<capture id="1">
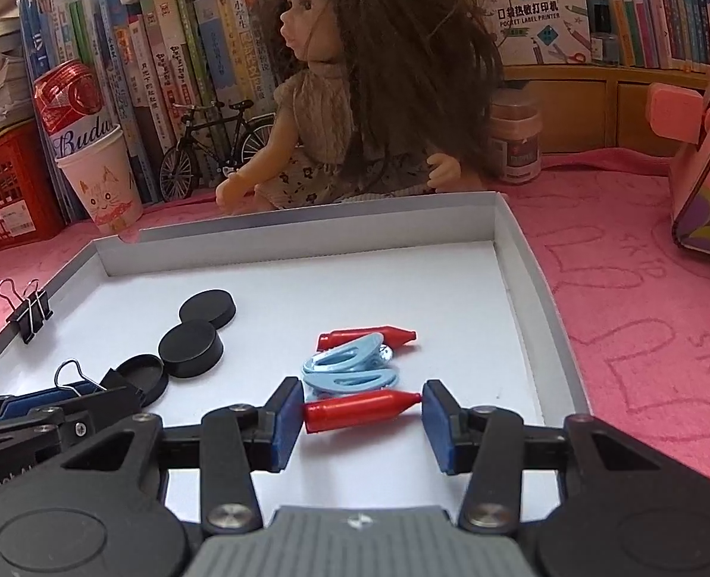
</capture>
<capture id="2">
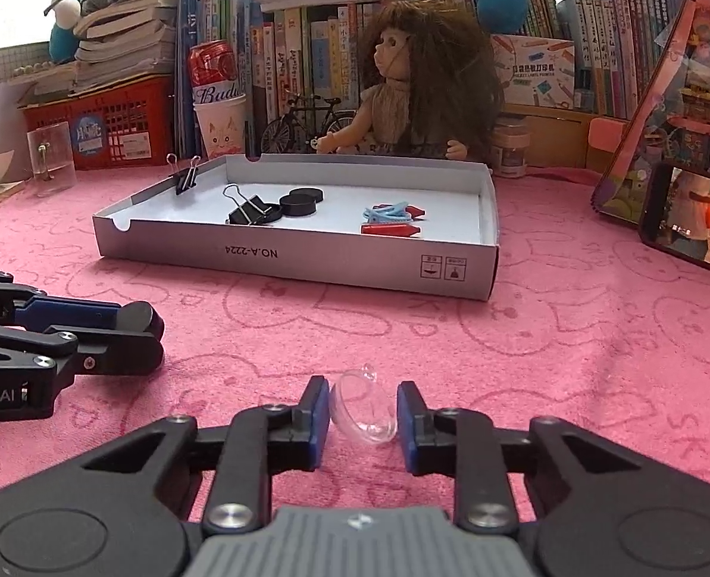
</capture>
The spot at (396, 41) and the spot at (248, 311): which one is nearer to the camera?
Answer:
the spot at (248, 311)
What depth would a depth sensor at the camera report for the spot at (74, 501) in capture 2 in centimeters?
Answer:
about 5.2 centimetres
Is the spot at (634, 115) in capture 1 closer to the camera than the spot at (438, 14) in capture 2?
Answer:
yes
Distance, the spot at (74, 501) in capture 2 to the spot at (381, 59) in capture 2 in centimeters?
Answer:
about 52.9 centimetres
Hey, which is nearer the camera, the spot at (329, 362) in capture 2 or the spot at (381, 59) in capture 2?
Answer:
the spot at (329, 362) in capture 2
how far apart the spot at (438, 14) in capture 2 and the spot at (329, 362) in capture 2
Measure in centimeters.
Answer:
about 41.7 centimetres
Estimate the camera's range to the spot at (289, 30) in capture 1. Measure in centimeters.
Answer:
about 28.2 centimetres
